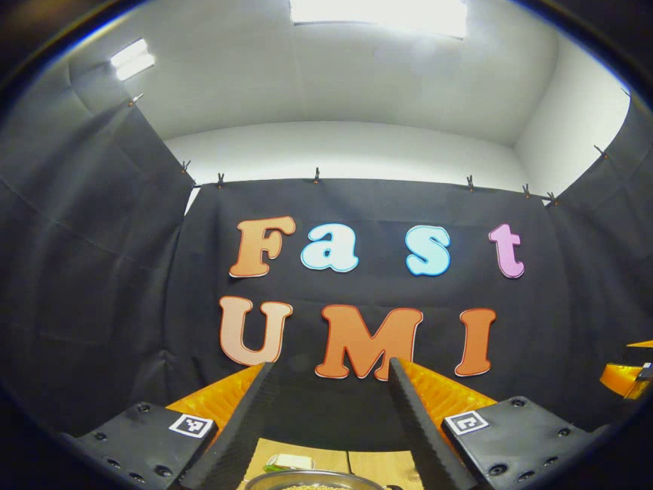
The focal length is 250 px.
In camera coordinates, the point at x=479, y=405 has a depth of 2.7 in.
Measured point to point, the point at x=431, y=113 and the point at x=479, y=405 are 104.8 in apart.
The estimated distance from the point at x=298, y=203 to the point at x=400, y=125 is 73.4 in.
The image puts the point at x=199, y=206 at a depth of 46.5 in.
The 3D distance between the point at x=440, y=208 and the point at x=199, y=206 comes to 48.7 in.
